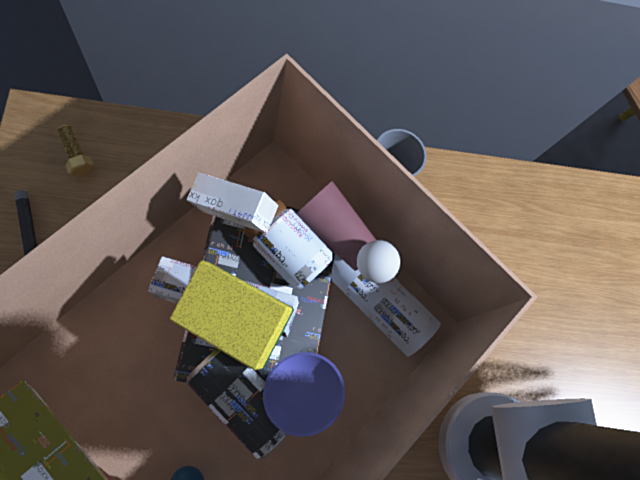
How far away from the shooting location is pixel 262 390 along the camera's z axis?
600 mm

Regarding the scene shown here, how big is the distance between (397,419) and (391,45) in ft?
2.30

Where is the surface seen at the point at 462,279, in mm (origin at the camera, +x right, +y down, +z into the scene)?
(183, 51, 708)

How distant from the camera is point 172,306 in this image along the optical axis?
76.3 centimetres

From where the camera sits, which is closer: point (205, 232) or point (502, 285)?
point (502, 285)

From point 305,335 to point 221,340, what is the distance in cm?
14.9

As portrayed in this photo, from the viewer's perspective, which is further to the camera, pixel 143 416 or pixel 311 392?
pixel 143 416

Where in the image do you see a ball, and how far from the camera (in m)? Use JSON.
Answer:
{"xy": [378, 261], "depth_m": 0.639}

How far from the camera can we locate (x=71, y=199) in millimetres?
785

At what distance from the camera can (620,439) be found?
427 millimetres

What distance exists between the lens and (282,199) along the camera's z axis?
83.0 centimetres

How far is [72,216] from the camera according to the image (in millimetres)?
778

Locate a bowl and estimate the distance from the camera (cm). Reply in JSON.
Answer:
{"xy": [304, 394], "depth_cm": 60.2}

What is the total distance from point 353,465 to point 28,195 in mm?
565

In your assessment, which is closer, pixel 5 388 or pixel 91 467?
pixel 91 467

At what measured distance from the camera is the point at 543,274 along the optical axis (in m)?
0.86

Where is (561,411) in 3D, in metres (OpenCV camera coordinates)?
(0.255, 0.181, 0.582)

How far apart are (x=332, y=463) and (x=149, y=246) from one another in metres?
0.39

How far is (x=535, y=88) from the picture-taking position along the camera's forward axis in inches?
44.94
